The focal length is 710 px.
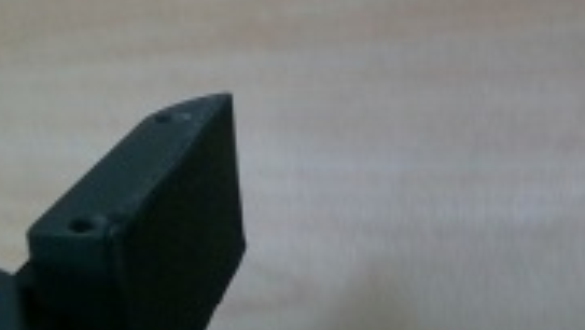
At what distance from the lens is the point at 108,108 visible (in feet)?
0.523

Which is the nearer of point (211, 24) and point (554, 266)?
point (554, 266)

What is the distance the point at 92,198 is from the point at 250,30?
0.083m

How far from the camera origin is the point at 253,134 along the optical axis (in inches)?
5.58

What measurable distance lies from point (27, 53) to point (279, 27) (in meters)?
0.065

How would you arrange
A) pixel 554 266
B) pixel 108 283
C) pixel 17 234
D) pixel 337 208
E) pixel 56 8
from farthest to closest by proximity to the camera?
pixel 56 8 > pixel 17 234 > pixel 337 208 > pixel 554 266 > pixel 108 283

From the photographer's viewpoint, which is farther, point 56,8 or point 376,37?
point 56,8

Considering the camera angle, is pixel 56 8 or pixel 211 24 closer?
pixel 211 24

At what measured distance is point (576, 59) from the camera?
0.118 m

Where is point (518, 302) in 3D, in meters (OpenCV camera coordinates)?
(0.035, 0.022, 0.108)

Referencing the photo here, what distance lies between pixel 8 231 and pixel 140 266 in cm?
9.3

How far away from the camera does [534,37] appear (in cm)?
12.3

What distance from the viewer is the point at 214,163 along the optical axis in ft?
0.302

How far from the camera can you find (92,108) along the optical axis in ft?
0.529

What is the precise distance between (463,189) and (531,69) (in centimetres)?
2.5

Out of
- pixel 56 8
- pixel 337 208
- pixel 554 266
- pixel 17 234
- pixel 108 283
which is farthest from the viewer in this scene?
pixel 56 8

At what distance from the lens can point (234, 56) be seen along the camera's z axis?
0.151m

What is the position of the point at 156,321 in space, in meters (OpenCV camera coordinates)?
(-0.013, 0.016, 0.078)

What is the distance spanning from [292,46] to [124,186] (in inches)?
2.94

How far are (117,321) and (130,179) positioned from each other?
0.015 m

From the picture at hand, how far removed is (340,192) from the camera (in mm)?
128

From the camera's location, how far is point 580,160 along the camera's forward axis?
111 millimetres

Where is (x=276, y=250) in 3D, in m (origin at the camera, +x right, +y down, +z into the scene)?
(-0.002, 0.015, 0.129)
